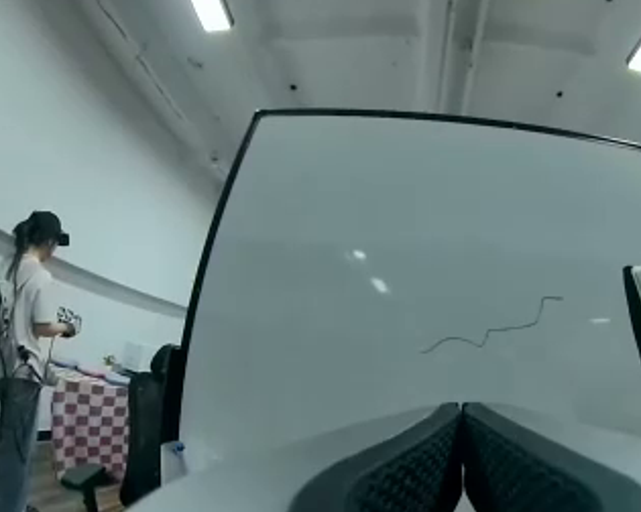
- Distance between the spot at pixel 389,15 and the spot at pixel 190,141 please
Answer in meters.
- 2.431 meters.
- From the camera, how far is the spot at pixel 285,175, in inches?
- 28.8 inches.
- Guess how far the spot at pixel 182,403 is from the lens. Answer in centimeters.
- 61.6 centimeters.
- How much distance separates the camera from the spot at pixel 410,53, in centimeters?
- 226.2 centimeters.
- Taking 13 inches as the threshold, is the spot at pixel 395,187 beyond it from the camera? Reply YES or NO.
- YES.
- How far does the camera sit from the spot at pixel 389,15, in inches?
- 78.9 inches.
